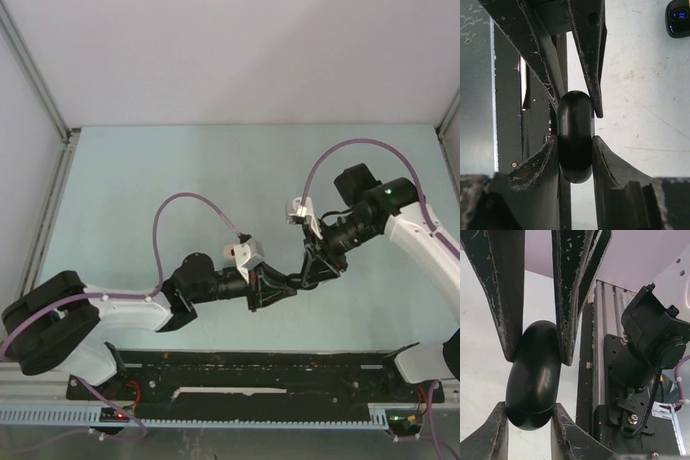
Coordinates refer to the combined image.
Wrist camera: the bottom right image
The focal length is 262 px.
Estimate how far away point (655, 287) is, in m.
0.318
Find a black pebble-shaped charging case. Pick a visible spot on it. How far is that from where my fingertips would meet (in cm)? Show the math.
Where the fingertips would meet: pixel (532, 407), depth ≈ 14.9 cm
Black pebble-shaped charging case: pixel (536, 369), depth ≈ 12.5 cm
Ahead = object depth − fingertip depth = 12.5 − 14.9 = -2.4 cm
Right of the fingertips ≈ 0.2 cm
Down from the fingertips ≈ -2.1 cm
Total distance = √(ahead² + right² + down²) = √((-2.4)² + 0.2² + (-2.1)²) = 3.2 cm
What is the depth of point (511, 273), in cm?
12.2
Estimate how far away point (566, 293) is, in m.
0.110
